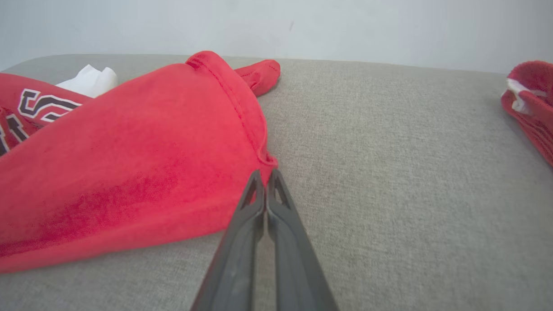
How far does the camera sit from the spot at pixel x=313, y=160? Roughly 0.164 m.
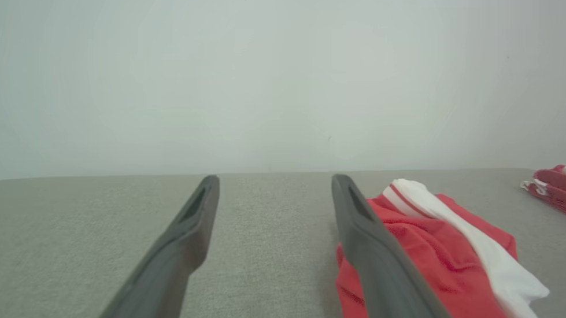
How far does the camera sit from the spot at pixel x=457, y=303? Roughly 0.165 m.
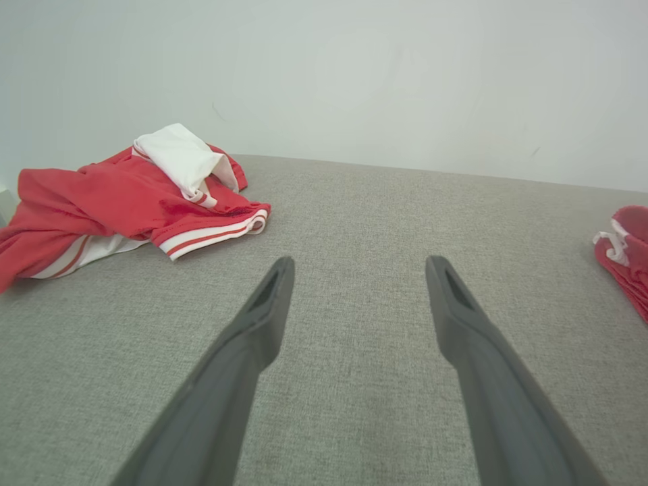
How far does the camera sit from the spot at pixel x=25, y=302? Roughly 0.250 m.
